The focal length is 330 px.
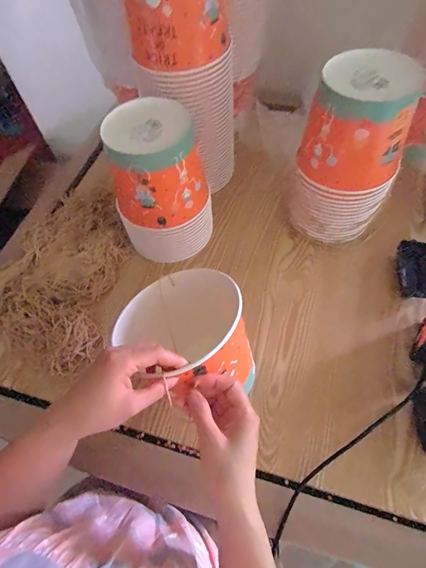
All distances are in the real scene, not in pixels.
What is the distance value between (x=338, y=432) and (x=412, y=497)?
0.110 metres

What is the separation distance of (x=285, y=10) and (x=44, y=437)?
0.804 metres

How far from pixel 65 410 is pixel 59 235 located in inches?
15.59

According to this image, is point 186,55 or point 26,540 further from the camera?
point 186,55

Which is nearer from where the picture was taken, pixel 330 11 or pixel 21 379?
pixel 21 379

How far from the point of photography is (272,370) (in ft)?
1.603

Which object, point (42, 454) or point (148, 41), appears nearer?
point (42, 454)

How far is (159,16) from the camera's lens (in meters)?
0.440

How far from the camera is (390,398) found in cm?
44.7

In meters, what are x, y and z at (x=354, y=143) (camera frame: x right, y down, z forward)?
(0.193, -0.192, 0.458)

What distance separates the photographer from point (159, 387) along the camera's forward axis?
1.044 feet

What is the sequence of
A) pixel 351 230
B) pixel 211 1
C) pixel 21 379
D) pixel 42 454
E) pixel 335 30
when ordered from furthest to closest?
pixel 335 30 > pixel 351 230 > pixel 21 379 > pixel 211 1 > pixel 42 454

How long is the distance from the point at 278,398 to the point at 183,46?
0.513 metres

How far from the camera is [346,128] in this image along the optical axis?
448 millimetres

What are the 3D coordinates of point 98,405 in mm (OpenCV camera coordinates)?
(-102, 108, 287)

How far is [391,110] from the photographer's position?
419 mm

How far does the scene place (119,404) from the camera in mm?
294

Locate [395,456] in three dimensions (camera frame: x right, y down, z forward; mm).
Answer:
(236, 224, 418)

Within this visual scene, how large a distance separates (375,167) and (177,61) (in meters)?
0.325

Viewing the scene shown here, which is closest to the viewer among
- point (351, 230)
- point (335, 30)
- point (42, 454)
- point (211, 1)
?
point (42, 454)

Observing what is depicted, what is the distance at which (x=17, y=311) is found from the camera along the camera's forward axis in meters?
0.541

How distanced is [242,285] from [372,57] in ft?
1.204

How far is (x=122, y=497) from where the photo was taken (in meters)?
0.439
